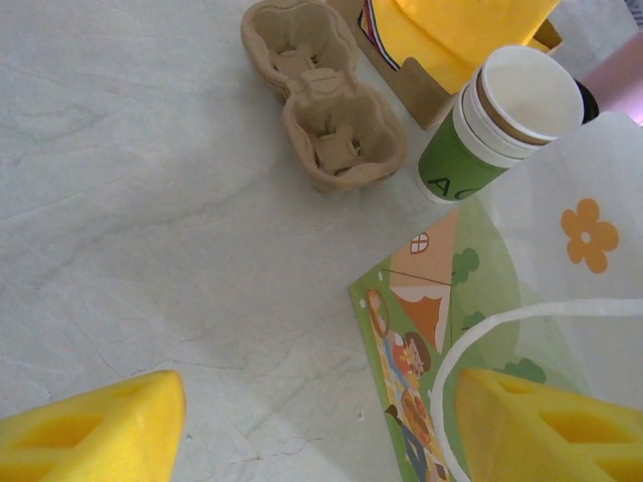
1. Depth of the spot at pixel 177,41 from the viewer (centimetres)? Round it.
about 41 centimetres
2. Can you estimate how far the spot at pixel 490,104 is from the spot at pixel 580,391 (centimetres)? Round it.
about 21 centimetres
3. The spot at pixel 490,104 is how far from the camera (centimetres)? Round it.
about 29 centimetres
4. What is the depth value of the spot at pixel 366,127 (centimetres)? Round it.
about 38 centimetres
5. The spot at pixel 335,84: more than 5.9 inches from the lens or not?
yes
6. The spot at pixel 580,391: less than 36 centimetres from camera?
yes
